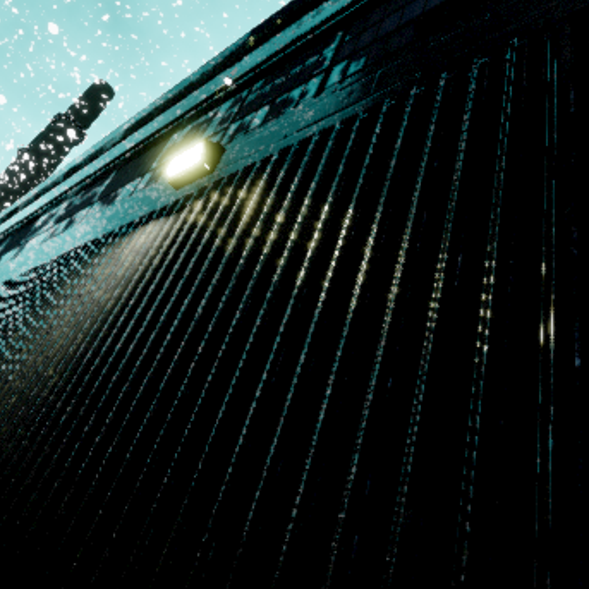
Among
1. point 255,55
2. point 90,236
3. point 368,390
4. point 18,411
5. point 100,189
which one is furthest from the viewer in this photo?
point 100,189

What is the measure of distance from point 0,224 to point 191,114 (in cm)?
696

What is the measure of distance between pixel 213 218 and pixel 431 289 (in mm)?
1869

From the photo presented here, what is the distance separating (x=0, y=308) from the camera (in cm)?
574

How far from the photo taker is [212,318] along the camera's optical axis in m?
2.67

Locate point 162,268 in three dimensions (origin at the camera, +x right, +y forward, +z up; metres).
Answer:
(-0.85, 3.47, 0.16)

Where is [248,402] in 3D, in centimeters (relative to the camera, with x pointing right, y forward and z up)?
(-18, 212, -39)

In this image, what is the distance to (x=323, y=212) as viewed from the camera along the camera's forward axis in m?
2.62

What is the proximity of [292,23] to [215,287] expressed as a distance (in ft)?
12.2

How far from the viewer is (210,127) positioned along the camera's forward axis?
5442 millimetres

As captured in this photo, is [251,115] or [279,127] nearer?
[279,127]

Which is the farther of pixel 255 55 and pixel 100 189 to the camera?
pixel 100 189

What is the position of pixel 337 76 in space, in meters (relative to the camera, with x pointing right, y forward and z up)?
(0.33, 4.04, 1.64)

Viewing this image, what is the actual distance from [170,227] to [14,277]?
11.6 feet

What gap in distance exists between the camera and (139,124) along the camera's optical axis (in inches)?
284

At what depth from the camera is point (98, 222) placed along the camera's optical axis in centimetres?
535

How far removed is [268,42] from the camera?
5.55 m

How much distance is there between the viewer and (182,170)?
13.6 ft

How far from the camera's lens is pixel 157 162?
5987mm

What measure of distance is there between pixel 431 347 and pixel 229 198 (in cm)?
207

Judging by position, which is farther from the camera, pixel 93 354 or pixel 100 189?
pixel 100 189

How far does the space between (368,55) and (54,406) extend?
10.4ft

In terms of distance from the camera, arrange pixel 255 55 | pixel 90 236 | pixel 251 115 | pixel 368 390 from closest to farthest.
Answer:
pixel 368 390 < pixel 251 115 < pixel 90 236 < pixel 255 55
